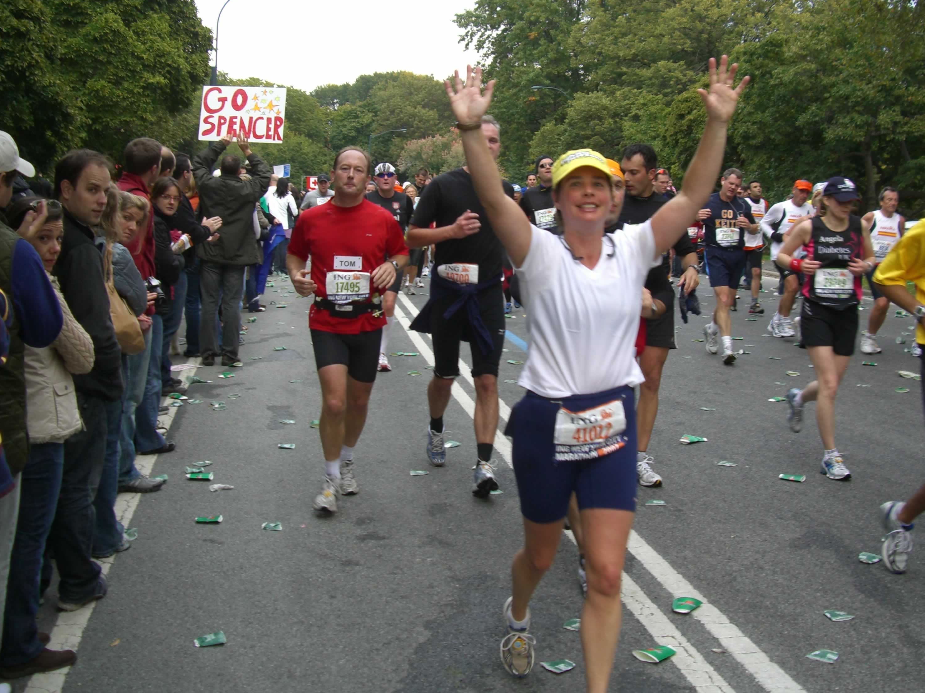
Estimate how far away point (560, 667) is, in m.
3.916
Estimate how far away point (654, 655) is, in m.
4.012
